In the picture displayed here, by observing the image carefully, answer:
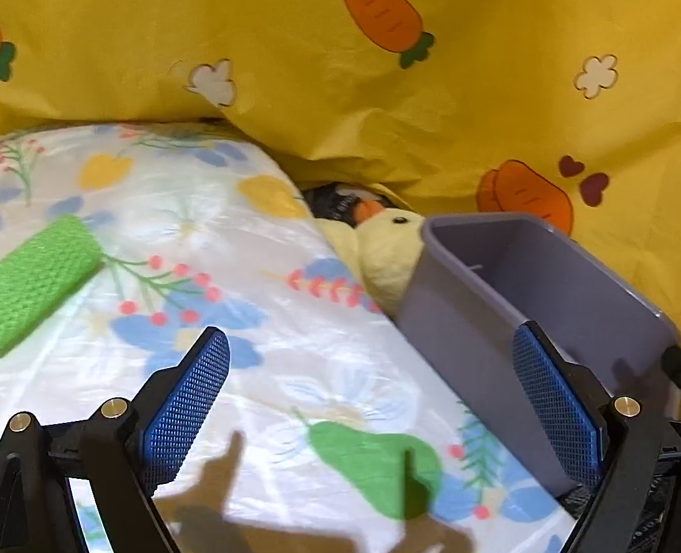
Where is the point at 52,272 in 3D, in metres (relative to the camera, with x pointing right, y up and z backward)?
(-0.197, -0.005, -0.205)

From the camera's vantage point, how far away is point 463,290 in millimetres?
236

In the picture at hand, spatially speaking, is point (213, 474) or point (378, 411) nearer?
point (213, 474)

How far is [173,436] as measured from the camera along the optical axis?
83 millimetres

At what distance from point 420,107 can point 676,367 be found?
19.95 inches

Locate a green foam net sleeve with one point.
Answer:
(30, 294)

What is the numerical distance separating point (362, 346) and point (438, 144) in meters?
0.426

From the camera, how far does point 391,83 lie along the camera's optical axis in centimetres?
49.8

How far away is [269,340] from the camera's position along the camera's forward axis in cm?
25.5

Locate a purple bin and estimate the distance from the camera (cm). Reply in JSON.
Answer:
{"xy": [476, 331], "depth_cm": 23.4}

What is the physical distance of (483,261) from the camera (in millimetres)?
376

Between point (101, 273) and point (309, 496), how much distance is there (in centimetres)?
21.3

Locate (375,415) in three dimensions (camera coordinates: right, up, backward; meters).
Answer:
(0.021, -0.089, -0.231)

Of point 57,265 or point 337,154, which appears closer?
point 57,265

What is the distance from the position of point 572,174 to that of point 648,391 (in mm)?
302

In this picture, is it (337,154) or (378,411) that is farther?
(337,154)

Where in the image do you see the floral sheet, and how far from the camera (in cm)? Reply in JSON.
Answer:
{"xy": [264, 344], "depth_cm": 25.2}

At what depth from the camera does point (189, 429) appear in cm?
9.2

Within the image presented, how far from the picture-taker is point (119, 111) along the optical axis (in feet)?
1.146

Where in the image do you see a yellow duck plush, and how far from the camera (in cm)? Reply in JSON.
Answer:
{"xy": [382, 250], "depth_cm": 43.5}

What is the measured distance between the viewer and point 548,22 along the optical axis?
382 mm
